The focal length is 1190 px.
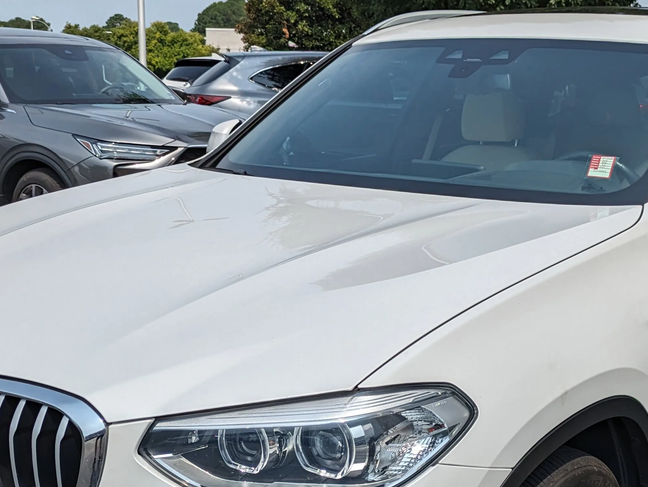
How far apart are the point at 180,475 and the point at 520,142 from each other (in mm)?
1833

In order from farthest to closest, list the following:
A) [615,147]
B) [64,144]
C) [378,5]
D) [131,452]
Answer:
1. [378,5]
2. [64,144]
3. [615,147]
4. [131,452]

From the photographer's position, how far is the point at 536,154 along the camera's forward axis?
3.56 metres

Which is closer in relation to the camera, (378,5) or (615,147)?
(615,147)

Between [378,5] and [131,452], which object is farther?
[378,5]

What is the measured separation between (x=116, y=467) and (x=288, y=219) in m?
1.16

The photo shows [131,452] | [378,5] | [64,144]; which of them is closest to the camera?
[131,452]

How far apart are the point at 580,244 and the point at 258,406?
1.01 meters

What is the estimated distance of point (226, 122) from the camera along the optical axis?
18.7 ft

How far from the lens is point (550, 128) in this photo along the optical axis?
11.8 ft

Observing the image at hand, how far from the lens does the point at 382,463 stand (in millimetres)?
2164

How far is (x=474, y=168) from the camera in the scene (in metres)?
3.59

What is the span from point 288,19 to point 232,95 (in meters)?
25.4

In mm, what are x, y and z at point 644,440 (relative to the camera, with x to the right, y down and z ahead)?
(778, 476, 2827)

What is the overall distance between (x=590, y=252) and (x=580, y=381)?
0.40 m

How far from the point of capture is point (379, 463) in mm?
2163

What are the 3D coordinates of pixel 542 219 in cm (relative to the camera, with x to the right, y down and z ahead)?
(56, -6, 305)

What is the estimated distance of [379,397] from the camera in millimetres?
2195

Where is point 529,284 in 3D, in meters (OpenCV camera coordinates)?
(0.44, 0.09, 2.56)

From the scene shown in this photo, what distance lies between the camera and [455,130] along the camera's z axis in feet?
12.4

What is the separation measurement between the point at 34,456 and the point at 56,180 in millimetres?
6170

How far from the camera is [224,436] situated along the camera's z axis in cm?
218

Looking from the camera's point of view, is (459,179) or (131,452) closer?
(131,452)
